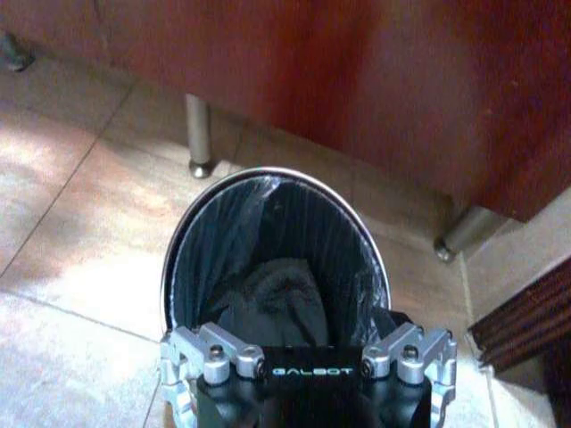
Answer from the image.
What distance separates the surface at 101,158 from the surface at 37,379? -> 0.348 m
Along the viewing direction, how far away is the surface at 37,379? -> 0.448 m
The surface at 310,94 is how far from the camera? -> 0.461 m
